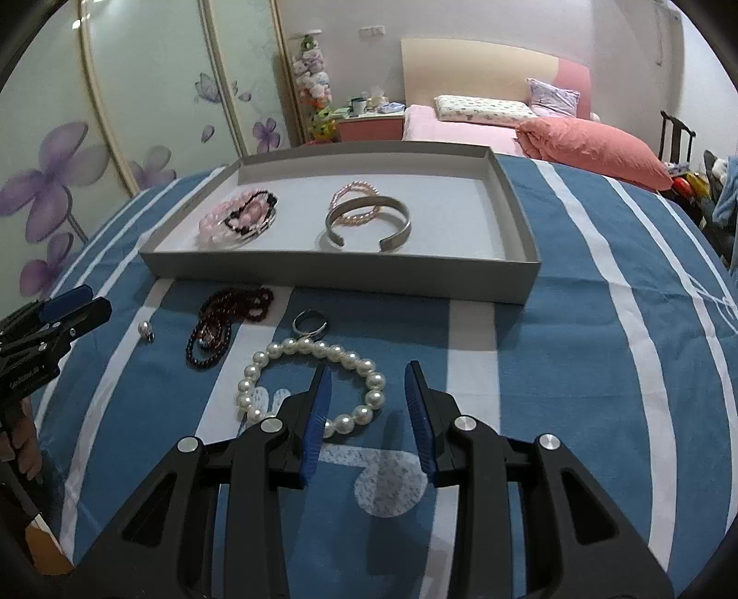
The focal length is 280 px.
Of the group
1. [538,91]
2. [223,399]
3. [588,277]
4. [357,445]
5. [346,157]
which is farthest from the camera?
[538,91]

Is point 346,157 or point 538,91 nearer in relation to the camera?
point 346,157

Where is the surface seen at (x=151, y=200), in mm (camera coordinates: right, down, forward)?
(-423, -192, 409)

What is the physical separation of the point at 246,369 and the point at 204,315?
6.9 centimetres

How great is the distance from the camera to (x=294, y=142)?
78.09 inches

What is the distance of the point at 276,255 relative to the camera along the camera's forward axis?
16.6 cm

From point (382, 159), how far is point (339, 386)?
26.1 centimetres

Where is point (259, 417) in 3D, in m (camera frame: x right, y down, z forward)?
(-0.055, 0.060, 0.127)

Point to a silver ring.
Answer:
[310, 322]

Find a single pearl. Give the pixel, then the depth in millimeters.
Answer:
(145,328), 172 millimeters

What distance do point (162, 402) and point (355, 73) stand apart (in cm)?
229.8

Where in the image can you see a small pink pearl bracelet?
(355, 187)

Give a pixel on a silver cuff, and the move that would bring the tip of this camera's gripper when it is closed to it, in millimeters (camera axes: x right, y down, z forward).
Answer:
(369, 221), offset (-1, -102, 104)

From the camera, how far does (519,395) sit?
124 millimetres

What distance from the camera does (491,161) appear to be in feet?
0.84

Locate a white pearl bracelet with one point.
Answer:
(336, 353)

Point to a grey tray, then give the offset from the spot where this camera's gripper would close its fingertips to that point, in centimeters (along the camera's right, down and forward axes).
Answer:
(350, 275), offset (-1.2, -5.1, 3.9)

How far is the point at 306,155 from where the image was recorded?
31.7 cm

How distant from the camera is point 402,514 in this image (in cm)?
9.5

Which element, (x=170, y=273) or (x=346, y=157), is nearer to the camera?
(x=170, y=273)

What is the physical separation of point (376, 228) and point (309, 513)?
20.2cm

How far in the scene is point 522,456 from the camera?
64 mm

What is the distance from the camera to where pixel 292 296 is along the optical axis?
186 millimetres
